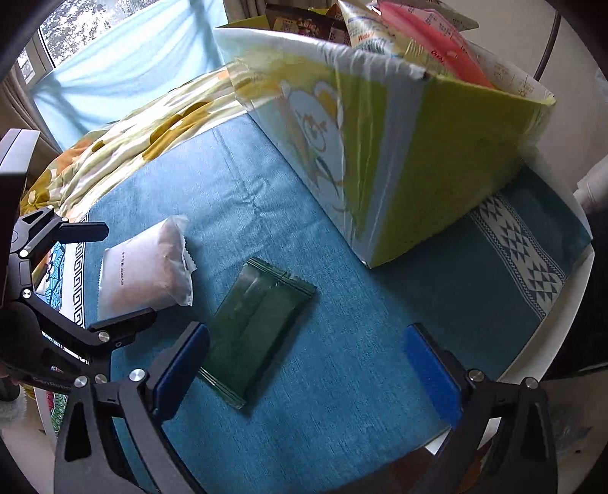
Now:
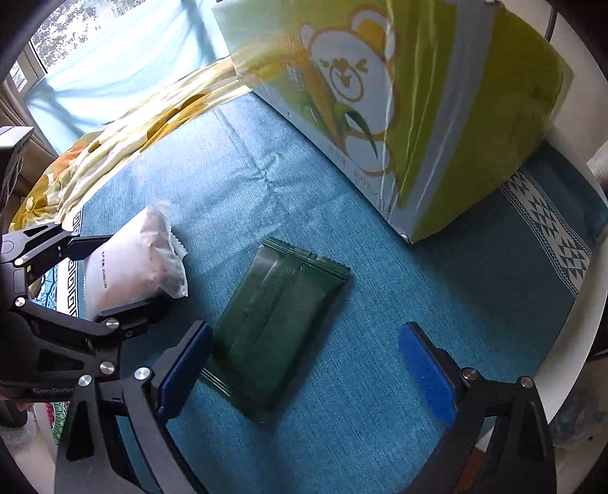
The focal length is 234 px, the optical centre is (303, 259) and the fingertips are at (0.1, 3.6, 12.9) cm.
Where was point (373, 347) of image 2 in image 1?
[332, 352]
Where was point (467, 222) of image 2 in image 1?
[428, 250]
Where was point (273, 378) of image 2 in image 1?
[249, 373]
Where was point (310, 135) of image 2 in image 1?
[293, 166]
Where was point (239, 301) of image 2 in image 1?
[225, 309]
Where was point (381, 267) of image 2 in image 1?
[344, 286]
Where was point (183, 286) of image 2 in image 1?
[189, 296]
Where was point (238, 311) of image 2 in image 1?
[224, 317]
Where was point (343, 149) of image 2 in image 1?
[316, 184]
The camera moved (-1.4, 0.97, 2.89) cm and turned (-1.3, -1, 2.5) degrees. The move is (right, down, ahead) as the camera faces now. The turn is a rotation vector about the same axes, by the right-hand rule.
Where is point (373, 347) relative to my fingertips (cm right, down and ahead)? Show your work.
Match in image 1: (332, 352)
Lens distortion: too large to triangulate
Depth: about 11.7 cm
Right of the camera: about 3.8 cm
Down from the camera: about 4.8 cm
Offset = (right, down, depth) - fingertips = (3.8, 4.8, 11.7) - (0.1, 3.6, 12.9) = (3.7, 1.2, -1.2) cm
Would the fingertips close on that exact spot? maybe
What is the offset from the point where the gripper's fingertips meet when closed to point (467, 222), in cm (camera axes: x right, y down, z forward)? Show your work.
Match in image 1: (428, 250)
Lens distortion: too large to triangulate
Depth: about 13.2 cm
Right of the camera: about 11.3 cm
Down from the camera: about -2.6 cm
Offset = (right, down, depth) - fingertips = (11.3, -2.6, 13.2) - (0.1, 3.6, 12.9) = (11.2, -6.2, 0.3) cm
Would the fingertips close on that exact spot? no
